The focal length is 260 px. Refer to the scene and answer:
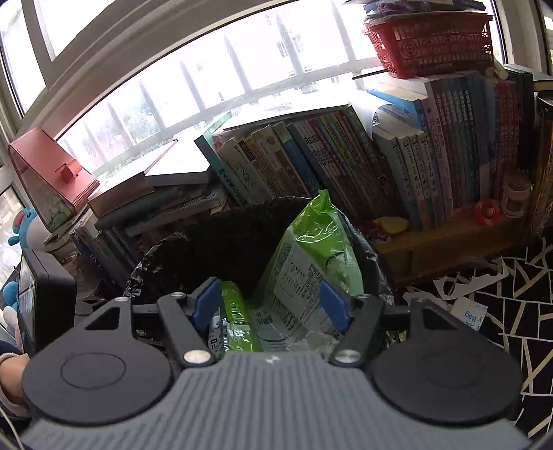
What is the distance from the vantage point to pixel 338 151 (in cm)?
35.0

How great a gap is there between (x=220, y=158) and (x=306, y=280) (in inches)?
8.04

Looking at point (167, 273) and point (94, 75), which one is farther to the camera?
point (94, 75)

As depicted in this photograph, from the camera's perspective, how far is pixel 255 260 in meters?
0.347

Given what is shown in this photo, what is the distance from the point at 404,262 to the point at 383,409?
0.385 m

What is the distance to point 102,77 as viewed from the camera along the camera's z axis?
38.3cm

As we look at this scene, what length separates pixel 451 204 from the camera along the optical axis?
33.9 cm

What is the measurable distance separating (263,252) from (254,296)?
0.069 metres

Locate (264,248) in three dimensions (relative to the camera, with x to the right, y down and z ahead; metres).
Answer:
(-0.013, 0.035, 0.336)

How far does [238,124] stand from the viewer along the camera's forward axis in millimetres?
353

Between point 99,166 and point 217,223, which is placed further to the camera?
point 99,166

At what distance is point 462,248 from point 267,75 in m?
0.500

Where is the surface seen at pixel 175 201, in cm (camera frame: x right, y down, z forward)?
(-14.9, -3.1, 36.8)

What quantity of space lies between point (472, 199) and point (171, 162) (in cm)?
49.8

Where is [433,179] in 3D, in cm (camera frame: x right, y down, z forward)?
(22.0, -5.8, 30.4)

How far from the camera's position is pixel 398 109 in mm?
293

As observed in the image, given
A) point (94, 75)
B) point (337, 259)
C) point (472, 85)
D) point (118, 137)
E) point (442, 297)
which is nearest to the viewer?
point (337, 259)

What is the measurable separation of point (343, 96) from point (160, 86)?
0.422 m

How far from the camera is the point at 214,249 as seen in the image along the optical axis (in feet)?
1.116

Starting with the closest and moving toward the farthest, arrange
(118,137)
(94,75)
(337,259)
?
1. (337,259)
2. (94,75)
3. (118,137)

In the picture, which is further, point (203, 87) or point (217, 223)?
point (203, 87)

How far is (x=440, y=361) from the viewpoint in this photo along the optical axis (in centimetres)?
4.7

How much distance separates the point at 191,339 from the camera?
0.064 m
